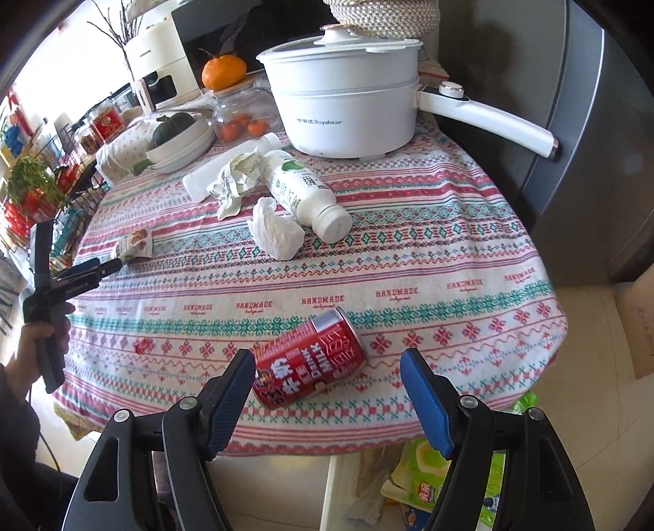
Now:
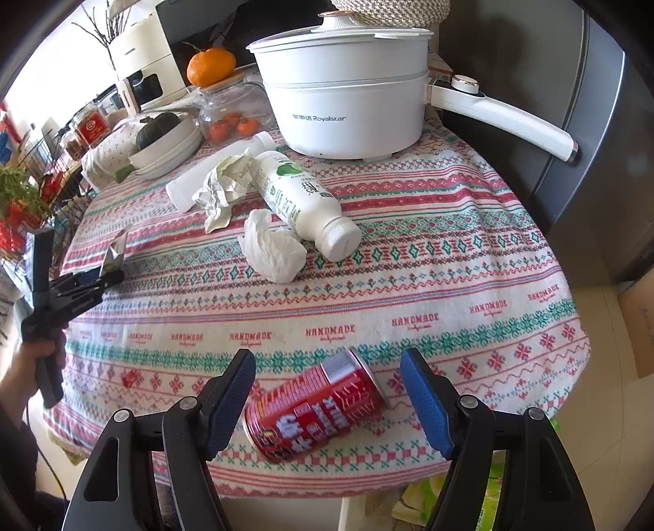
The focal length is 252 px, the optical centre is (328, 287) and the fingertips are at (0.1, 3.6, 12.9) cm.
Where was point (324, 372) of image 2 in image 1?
[313, 324]
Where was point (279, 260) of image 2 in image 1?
[281, 239]
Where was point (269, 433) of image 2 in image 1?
[264, 377]
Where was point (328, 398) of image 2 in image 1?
[314, 344]
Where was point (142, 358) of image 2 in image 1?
[155, 327]
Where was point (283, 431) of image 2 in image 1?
[276, 372]
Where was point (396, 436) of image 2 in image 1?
[377, 393]
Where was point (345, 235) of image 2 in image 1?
[337, 219]
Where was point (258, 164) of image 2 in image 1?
[266, 161]
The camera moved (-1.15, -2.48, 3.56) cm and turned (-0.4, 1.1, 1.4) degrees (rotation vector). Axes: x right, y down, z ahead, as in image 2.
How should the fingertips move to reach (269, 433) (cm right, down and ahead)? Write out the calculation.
Match in image 1: (264, 377)
Lens distortion: too large to triangulate
Depth ≈ 12.6 cm
Right of the camera ≈ -3.5 cm
Down from the camera ≈ 8.5 cm
Offset = (right, down, depth) - fingertips = (-3.5, 8.5, 12.6) - (0.1, 3.6, 12.9) = (-3.6, 4.9, -0.3) cm
Between the fingers? no
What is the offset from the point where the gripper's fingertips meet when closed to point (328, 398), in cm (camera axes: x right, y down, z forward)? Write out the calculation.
Match in image 1: (314, 344)
Lens distortion: too large to triangulate
Depth ≈ 13.2 cm
Right of the camera ≈ 0.0 cm
Down from the camera ≈ 6.2 cm
Offset = (right, down, depth) - fingertips = (0.0, 6.2, 13.2) - (0.1, 3.6, 12.9) = (-0.1, 2.6, 0.3) cm
Between the fingers? no
